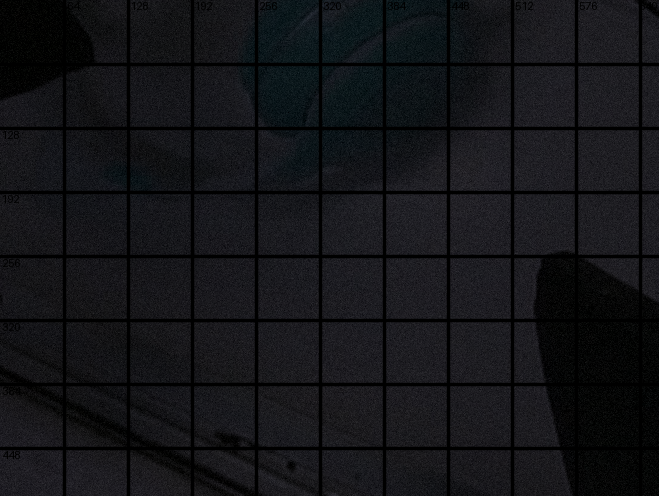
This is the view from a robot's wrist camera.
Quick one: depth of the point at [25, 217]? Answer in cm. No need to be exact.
44
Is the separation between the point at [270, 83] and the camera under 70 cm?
Yes.
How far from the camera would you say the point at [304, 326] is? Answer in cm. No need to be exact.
40
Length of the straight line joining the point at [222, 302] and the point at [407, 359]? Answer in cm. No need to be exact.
8
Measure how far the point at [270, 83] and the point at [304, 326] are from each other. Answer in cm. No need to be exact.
11
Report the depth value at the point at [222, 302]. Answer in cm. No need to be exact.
41
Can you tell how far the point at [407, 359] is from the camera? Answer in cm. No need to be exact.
38
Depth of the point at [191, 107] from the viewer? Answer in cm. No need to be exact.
42
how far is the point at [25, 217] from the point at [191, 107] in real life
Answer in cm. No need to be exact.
10
